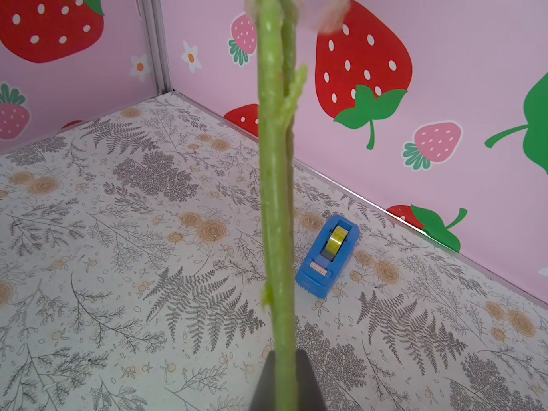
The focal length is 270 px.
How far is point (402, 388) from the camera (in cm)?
33.3
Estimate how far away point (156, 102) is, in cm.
64.5
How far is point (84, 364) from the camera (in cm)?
29.4
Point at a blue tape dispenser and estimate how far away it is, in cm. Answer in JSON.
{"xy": [336, 241], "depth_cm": 38.9}
